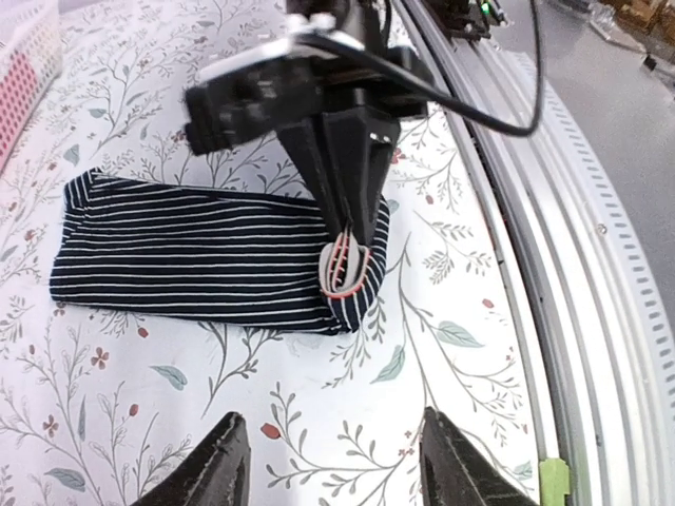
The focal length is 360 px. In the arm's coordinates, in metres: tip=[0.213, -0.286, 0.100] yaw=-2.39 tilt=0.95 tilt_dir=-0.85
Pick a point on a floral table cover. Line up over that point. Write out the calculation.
Floral table cover: at (111, 394)
Spot straight below the gripper: (328, 429)
Error right in the image ~ -0.134 m
Error up in the image ~ 0.009 m
Image right, in the arm's axes = (cos(yaw), sin(yaw)) = (cos(-2.39), sin(-2.39)) = (-0.731, -0.683)
Image up, in the arm's axes = (-sin(yaw), cos(yaw)) = (0.683, -0.731)
Move = error right * image right + error up * image up = -0.134 * (-0.731, -0.683) + 0.009 * (0.683, -0.731) = (0.104, 0.085) m
Target = tip + move = (0.213, -0.286) + (0.104, 0.085) = (0.317, -0.201) m
Distance to move = sqrt(0.104**2 + 0.085**2) = 0.134 m
Already lined up (within 0.02 m)? 0.134 >= 0.02, so no
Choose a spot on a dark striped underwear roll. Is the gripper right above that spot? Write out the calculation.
Dark striped underwear roll: at (193, 253)
Spot straight below the gripper: (328, 429)
Error right in the image ~ -0.088 m
Error up in the image ~ 0.105 m
Image right, in the arm's axes = (cos(yaw), sin(yaw)) = (cos(-2.39), sin(-2.39)) = (-0.731, -0.683)
Image up, in the arm's axes = (-sin(yaw), cos(yaw)) = (0.683, -0.731)
Move = error right * image right + error up * image up = -0.088 * (-0.731, -0.683) + 0.105 * (0.683, -0.731) = (0.136, -0.017) m
Target = tip + move = (0.213, -0.286) + (0.136, -0.017) = (0.349, -0.303) m
Distance to move = sqrt(0.136**2 + (-0.017)**2) = 0.137 m
Lined up (within 0.02 m)? 0.137 >= 0.02, so no
